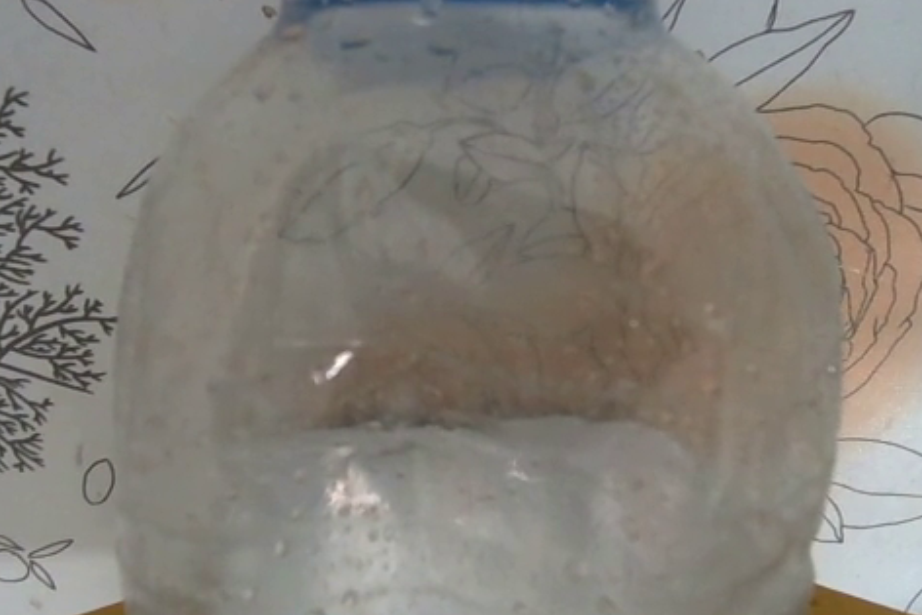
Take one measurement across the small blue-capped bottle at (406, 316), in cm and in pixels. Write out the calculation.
True span ≈ 8.2 cm
Endpoints: (122, 316), (837, 316)
Span in the image = 837 - 122 = 715 px
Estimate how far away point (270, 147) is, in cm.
7.6
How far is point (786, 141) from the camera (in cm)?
8.3
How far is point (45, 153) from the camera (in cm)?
8.2
